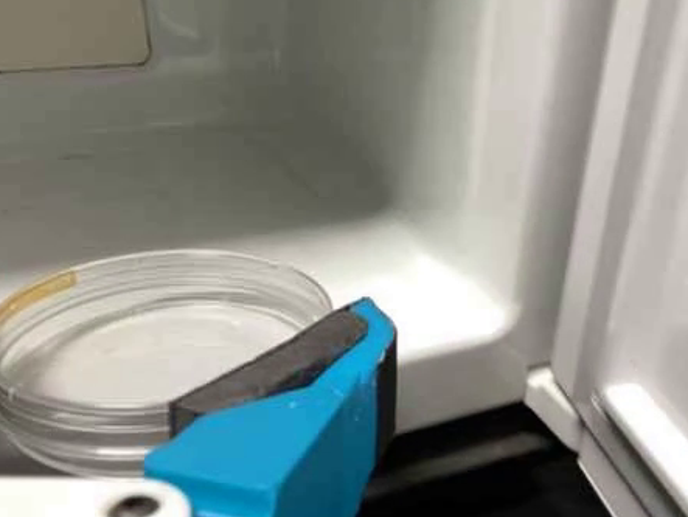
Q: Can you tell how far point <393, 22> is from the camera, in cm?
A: Approx. 32.7 centimeters
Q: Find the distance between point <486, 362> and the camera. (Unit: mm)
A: Approx. 265 millimeters
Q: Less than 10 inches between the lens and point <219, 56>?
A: No
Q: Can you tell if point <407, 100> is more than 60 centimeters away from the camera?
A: No
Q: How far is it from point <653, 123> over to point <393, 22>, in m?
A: Approx. 0.173 meters
